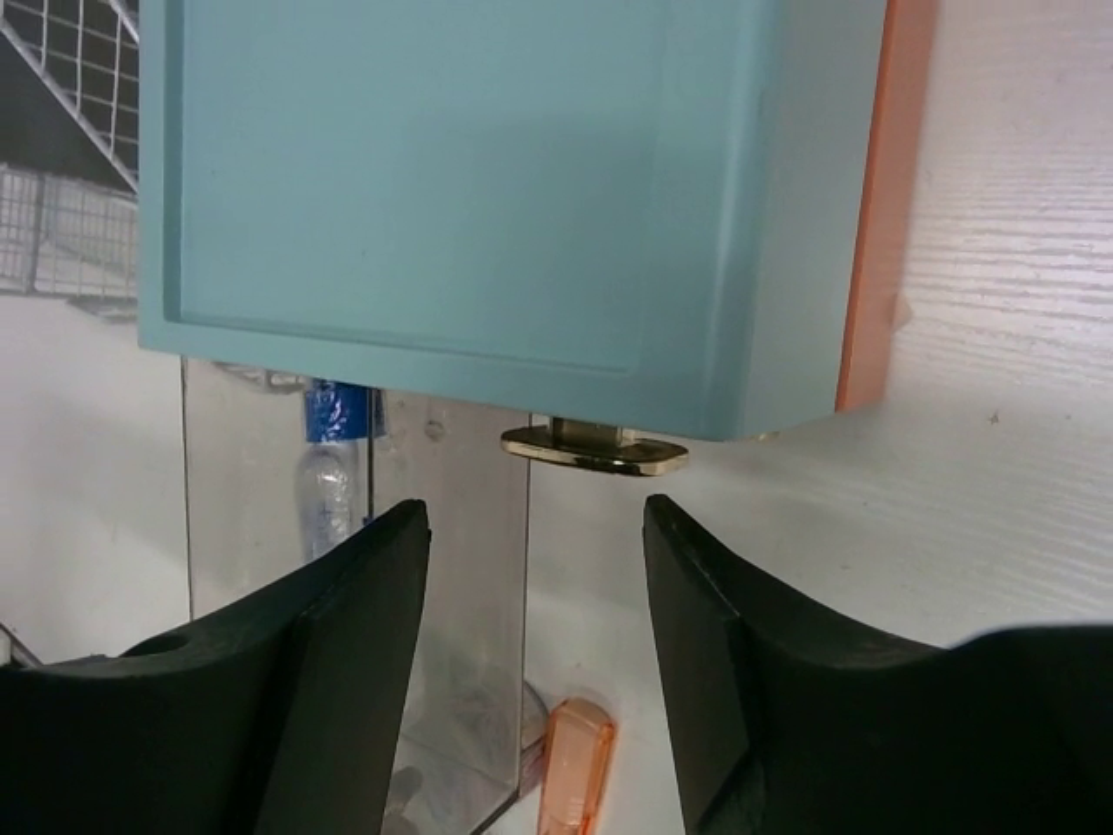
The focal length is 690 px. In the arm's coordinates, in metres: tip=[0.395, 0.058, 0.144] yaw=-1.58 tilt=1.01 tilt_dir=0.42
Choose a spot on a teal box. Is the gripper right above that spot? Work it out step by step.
Teal box: at (453, 192)
Where the gripper would land: (727, 474)
Error right in the image ≈ 0.005 m (measured in the arm's xy plane; from this camera angle, the point appears left of the landing spot)
Error up in the image ≈ 0.059 m
Image right, in the arm's axes = (cos(yaw), sin(yaw)) = (cos(-1.58), sin(-1.58)) = (-0.009, -1.000)
Image up, in the arm's axes = (-sin(yaw), cos(yaw)) = (1.000, -0.009)
Move = error right × image right + error up × image up = 0.005 × (-0.009, -1.000) + 0.059 × (1.000, -0.009) = (0.059, -0.006) m
Target = tip + move = (0.395, 0.058) + (0.059, -0.006) = (0.454, 0.052) m
Distance to move = √(0.059² + (-0.006)²) = 0.059 m
Lined up (within 0.02 m)? 0.059 ≥ 0.02, so no
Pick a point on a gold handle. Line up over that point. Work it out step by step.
Gold handle: at (595, 449)
Where the gripper would land: (727, 474)
Error right in the image ≈ 0.016 m (measured in the arm's xy plane; from this camera angle, the point appears left of the landing spot)
Error up in the image ≈ 0.013 m
Image right, in the arm's axes = (cos(yaw), sin(yaw)) = (cos(-1.58), sin(-1.58)) = (-0.009, -1.000)
Image up, in the arm's axes = (-sin(yaw), cos(yaw)) = (1.000, -0.009)
Move = error right × image right + error up × image up = 0.016 × (-0.009, -1.000) + 0.013 × (1.000, -0.009) = (0.013, -0.016) m
Target = tip + move = (0.395, 0.058) + (0.013, -0.016) = (0.408, 0.042) m
Distance to move = √(0.013² + (-0.016)²) = 0.021 m
Lined up already (within 0.02 m)? 0.021 ≥ 0.02, so no
